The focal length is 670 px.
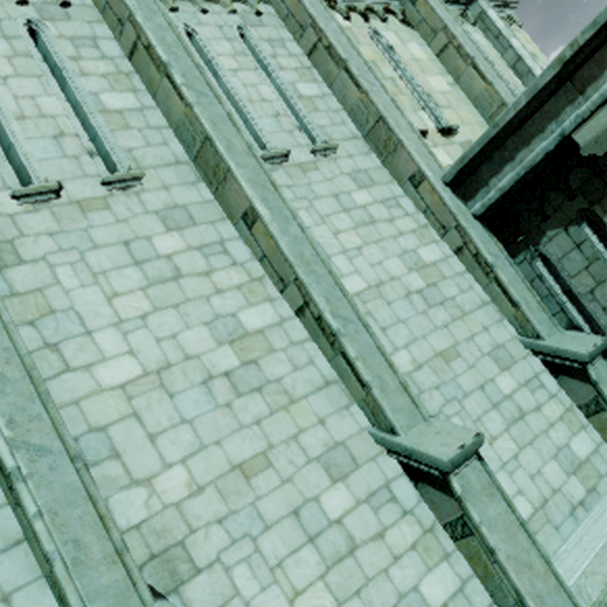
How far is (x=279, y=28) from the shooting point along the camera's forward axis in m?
10.8

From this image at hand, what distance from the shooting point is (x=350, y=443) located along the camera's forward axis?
6915 mm

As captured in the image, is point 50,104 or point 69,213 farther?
point 50,104

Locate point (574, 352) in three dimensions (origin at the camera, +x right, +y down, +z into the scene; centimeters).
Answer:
(360, 63, 856)

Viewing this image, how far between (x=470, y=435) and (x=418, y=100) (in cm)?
706

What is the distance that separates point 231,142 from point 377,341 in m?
2.95

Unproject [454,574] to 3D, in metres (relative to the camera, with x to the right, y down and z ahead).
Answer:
(1.50, 2.65, 6.55)

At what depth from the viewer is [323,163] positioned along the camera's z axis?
9.50 m

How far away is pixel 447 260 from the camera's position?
9.48 meters

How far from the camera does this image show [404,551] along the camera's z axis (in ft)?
21.2

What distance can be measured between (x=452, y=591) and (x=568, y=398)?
3.61 meters

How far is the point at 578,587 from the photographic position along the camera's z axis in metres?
6.78

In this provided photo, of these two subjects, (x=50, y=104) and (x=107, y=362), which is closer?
(x=107, y=362)

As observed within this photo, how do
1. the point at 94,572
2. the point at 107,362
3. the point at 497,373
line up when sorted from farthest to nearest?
the point at 497,373 → the point at 107,362 → the point at 94,572

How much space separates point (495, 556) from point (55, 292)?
4875mm

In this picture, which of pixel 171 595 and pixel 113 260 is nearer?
pixel 171 595

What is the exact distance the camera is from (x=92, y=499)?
5.19 metres

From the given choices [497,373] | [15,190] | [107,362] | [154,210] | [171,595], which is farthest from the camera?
[497,373]

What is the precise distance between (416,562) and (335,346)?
2.31m

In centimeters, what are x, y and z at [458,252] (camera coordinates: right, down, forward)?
(230, -77, 959)

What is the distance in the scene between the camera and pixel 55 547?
490 centimetres

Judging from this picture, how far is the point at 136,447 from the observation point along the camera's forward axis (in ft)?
19.5

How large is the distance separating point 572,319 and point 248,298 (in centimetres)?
475
